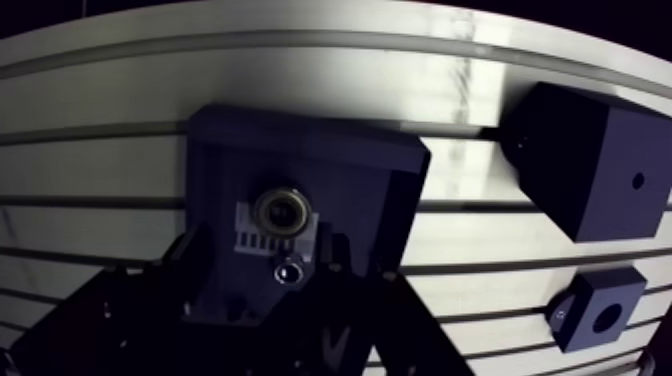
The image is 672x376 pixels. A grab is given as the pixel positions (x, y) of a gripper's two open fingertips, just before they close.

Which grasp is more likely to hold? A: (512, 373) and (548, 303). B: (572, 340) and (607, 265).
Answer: B

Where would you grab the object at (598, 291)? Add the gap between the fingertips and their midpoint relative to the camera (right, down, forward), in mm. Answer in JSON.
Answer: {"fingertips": [[545, 341], [605, 266]], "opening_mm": 90, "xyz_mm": [216, 95, 281]}

